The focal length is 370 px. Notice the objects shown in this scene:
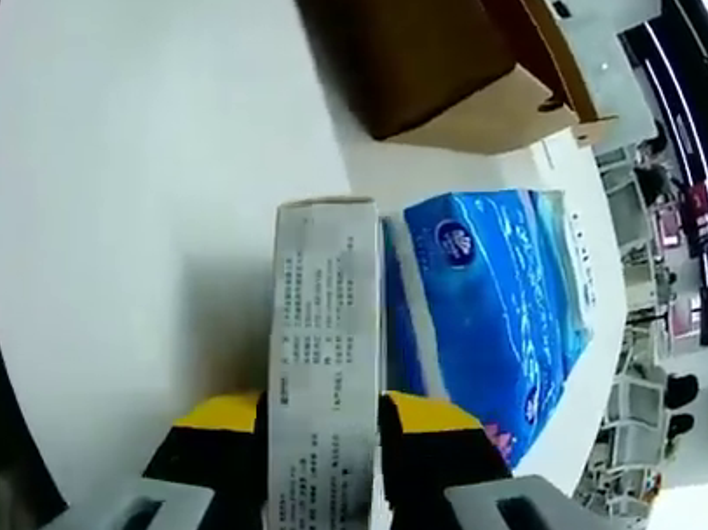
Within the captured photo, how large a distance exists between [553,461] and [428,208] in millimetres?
374

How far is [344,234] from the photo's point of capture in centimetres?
9.7

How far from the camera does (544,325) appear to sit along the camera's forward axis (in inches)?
7.17

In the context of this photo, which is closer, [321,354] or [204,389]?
[321,354]

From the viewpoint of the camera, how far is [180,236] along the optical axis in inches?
4.83

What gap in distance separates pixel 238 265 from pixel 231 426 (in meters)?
0.068

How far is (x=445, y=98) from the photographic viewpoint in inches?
6.58

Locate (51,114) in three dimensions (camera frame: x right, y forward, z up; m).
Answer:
(-0.109, 0.091, 0.053)

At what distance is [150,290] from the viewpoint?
113 millimetres

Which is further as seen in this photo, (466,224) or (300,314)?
(466,224)

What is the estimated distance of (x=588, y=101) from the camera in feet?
1.166

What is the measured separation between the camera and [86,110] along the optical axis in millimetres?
101

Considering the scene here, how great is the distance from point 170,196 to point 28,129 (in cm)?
6.3

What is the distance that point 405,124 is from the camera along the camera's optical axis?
18.9 centimetres

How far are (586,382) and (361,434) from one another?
516 millimetres

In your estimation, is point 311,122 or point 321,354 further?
point 311,122

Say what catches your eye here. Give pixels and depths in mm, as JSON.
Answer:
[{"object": "white carton", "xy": [321, 380], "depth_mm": 91}, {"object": "bright blue packet", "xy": [494, 311], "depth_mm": 151}]

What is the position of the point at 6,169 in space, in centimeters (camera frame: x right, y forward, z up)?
(-11.7, 7.9, 3.0)
